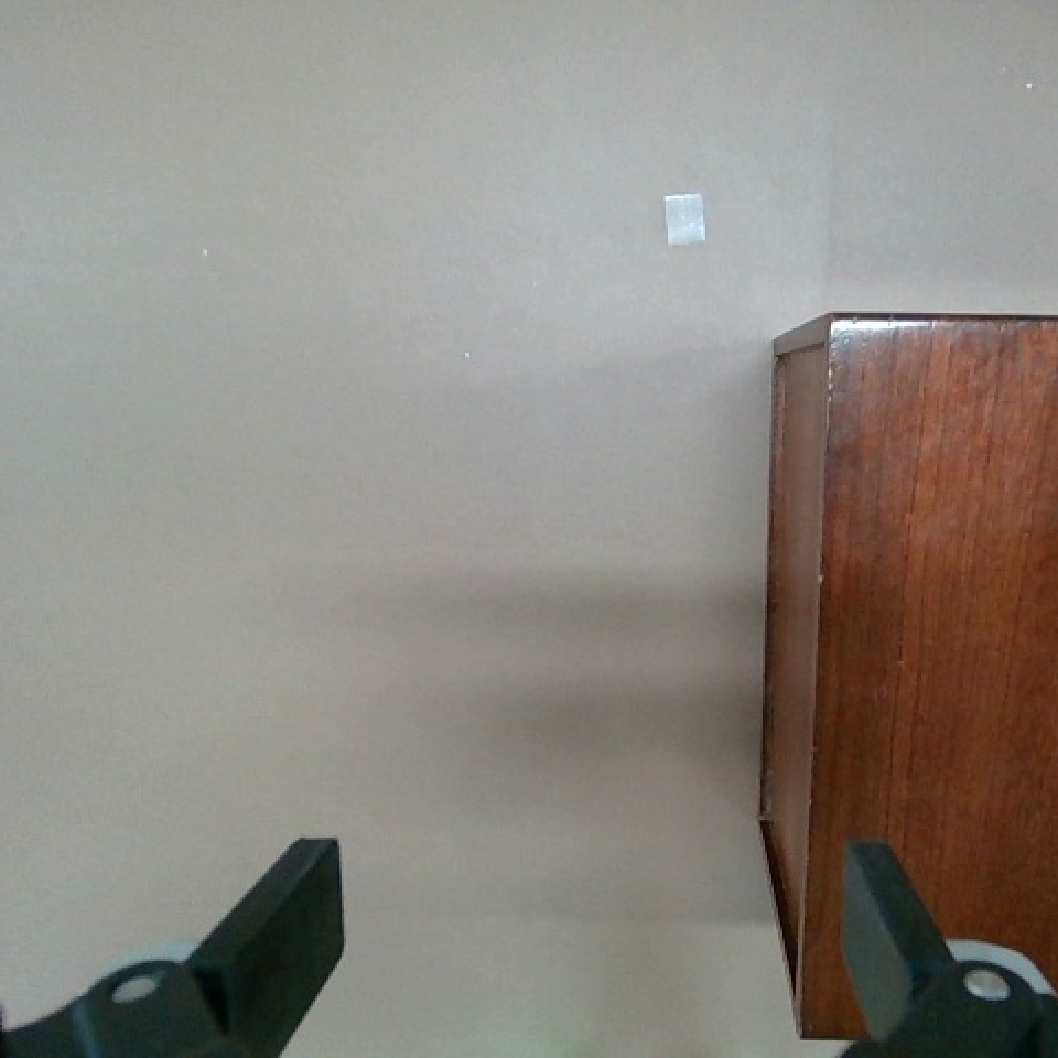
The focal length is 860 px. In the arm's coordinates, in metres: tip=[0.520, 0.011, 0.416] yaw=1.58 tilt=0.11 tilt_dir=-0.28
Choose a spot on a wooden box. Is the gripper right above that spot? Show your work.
Wooden box: at (1054, 649)
Where the gripper would land: (653, 508)
Gap right in the image ≈ 0.184 m
Gap up in the image ≈ -0.032 m
Image right, in the arm's axes = (cos(yaw), sin(yaw)) = (cos(1.58), sin(1.58)) = (-0.009, 1.000)
Image up, in the arm's axes = (-sin(yaw), cos(yaw)) = (-1.000, -0.009)
Move = gap right * image right + gap up * image up = 0.184 * (-0.009, 1.000) + (-0.032) * (-1.000, -0.009) = (0.030, 0.184) m
New position = tip + move = (0.520, 0.011) + (0.030, 0.184) = (0.550, 0.195) m
Length of the move = sqrt(0.030^2 + 0.184^2) = 0.186 m
Lined up (within 0.02 m)? 0.186 >= 0.02, so no
